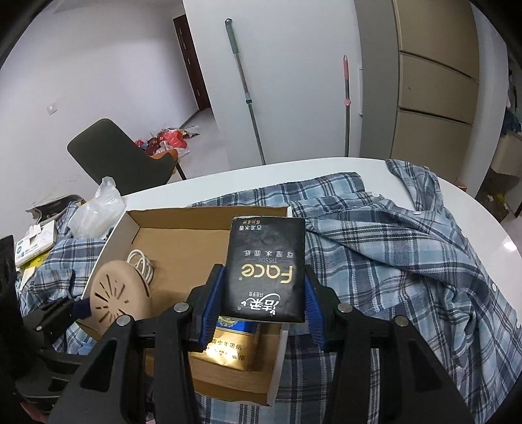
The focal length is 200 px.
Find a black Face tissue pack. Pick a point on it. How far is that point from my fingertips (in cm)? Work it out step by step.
Where the fingertips would meet: pixel (261, 273), depth ≈ 12.9 cm
Black Face tissue pack: pixel (263, 287), depth ≈ 10.2 cm
Forward = object depth - fingertip depth = 10.2 - 12.9 = -2.7 cm
Right of the fingertips ≈ 0.1 cm
Down from the fingertips ≈ 0.0 cm
Total distance = √(forward² + right² + down²) = √((-2.7)² + 0.1² + 0.0²) = 2.7 cm
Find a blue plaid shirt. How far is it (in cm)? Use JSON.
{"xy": [388, 259], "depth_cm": 16.6}
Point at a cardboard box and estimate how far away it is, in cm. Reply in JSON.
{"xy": [183, 242], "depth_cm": 24.3}
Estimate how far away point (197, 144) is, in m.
2.32
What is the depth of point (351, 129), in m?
1.12
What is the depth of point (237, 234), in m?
0.12
